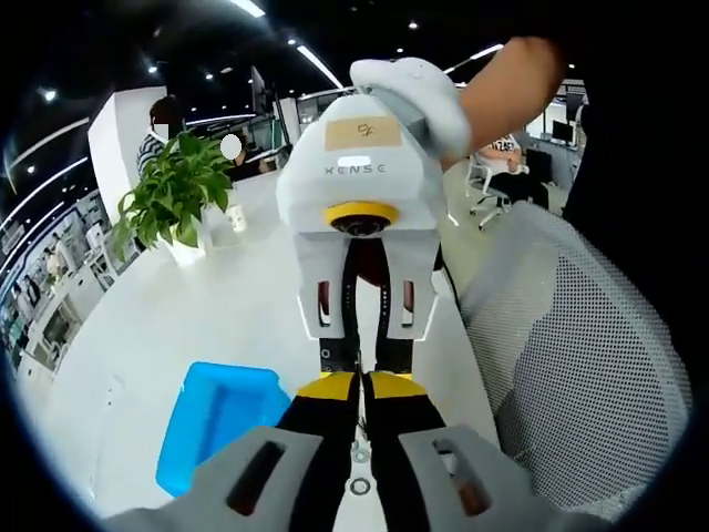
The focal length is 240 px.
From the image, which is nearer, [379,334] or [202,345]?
[379,334]

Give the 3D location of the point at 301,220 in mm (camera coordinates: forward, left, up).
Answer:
(93, 23, 19)

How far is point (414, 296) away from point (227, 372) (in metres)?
0.215

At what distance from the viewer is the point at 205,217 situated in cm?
53.9

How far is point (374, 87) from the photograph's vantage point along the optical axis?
0.076m

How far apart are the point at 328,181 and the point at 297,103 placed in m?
5.659

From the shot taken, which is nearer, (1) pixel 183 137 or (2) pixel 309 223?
(2) pixel 309 223

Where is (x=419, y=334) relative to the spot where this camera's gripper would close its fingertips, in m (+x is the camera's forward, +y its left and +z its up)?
(0.013, -0.031, 0.020)

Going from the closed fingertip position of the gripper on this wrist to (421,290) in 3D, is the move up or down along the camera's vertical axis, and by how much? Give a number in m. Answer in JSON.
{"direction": "up", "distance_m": 0.045}

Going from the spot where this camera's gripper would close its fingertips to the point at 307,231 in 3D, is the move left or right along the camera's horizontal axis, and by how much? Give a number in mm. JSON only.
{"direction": "left", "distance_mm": 28}

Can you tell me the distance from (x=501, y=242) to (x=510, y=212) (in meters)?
0.038

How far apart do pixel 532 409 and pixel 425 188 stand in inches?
9.61

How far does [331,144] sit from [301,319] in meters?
0.288

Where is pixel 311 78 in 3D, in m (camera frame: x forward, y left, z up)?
(3.659, 0.987, 3.973)

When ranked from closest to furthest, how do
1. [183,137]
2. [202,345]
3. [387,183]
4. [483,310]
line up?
[387,183] < [483,310] < [202,345] < [183,137]

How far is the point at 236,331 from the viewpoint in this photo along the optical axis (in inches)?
12.46

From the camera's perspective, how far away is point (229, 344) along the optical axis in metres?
0.296

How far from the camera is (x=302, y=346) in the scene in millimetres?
284

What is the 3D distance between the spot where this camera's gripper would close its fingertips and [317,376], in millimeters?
156

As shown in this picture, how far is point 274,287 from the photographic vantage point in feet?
1.294

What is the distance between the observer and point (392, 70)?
2.65 inches

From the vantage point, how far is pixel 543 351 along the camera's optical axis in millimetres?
170

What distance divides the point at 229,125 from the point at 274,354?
552.5cm

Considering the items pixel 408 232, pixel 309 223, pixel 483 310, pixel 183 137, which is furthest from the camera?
pixel 183 137

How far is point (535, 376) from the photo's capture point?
0.557 feet

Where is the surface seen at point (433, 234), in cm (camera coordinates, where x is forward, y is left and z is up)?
(12.7, -4.2, 1.9)

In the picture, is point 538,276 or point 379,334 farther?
point 538,276
